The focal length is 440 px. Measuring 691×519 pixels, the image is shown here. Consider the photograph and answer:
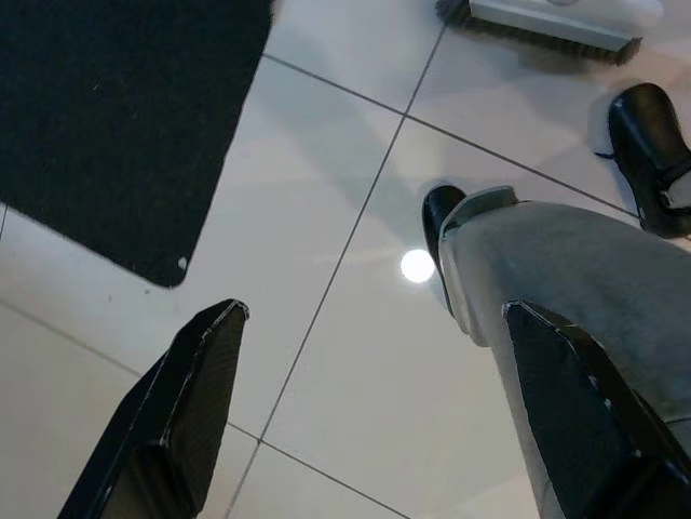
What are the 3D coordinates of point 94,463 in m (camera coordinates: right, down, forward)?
(-0.038, 0.031, 0.064)

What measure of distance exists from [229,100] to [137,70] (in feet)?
0.489

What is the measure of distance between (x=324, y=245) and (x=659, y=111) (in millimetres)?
459

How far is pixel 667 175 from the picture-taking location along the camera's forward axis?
0.508 m

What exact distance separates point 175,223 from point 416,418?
0.482m

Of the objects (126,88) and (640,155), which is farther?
(126,88)

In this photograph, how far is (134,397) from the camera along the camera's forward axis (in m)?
0.073

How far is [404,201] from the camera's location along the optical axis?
621 millimetres

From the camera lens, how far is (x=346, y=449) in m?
0.704

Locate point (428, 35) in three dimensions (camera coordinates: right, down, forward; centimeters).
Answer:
(10.6, -29.1, 57.4)

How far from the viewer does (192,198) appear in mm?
664

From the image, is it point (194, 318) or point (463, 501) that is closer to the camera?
point (194, 318)

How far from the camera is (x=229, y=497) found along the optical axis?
75.8 centimetres

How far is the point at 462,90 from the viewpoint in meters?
0.580

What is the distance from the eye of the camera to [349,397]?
68.8 centimetres

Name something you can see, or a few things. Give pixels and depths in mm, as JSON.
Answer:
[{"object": "black mat", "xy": [120, 108], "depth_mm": 657}]

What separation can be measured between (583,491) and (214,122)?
0.652 m

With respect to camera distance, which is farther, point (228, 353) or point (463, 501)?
point (463, 501)
